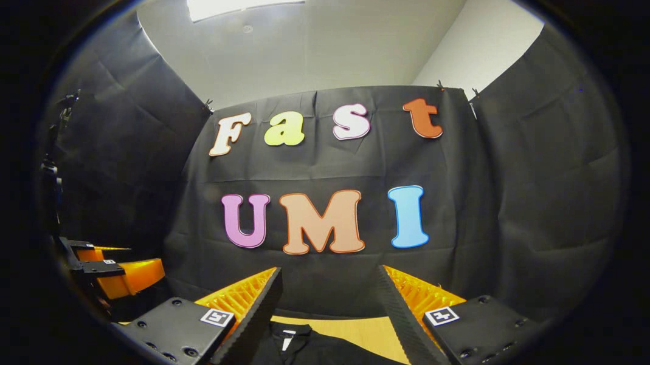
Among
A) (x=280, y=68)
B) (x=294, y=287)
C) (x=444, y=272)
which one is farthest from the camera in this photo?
(x=280, y=68)

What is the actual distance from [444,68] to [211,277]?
8.277ft

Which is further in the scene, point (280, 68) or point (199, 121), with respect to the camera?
point (280, 68)

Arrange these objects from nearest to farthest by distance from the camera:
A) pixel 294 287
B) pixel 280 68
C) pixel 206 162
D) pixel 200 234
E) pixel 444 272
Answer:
pixel 444 272 < pixel 294 287 < pixel 200 234 < pixel 206 162 < pixel 280 68

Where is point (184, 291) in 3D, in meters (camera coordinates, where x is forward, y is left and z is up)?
(0.794, 0.854, -0.718)

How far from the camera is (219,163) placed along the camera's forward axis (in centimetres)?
105.7

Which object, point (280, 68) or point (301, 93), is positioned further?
point (280, 68)

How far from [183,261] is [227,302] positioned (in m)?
1.185

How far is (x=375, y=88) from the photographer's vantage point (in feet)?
3.422

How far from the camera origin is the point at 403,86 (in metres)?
1.024

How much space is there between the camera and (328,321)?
0.635 m

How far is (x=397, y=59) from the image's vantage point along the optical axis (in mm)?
1639

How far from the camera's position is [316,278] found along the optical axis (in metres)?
0.759

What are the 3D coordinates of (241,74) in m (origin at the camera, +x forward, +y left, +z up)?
(1.761, 0.911, 1.363)

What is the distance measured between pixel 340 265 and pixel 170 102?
4.316ft

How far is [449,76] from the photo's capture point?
51.09 inches

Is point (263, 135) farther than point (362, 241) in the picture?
Yes

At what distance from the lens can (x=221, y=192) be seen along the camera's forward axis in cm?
97.9

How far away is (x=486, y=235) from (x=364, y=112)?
92.4 cm

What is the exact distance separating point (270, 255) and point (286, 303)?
0.897 feet

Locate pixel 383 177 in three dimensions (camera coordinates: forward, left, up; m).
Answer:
(0.851, -0.258, 0.031)

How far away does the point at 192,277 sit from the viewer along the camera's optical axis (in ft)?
2.691

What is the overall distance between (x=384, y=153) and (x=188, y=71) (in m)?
2.323
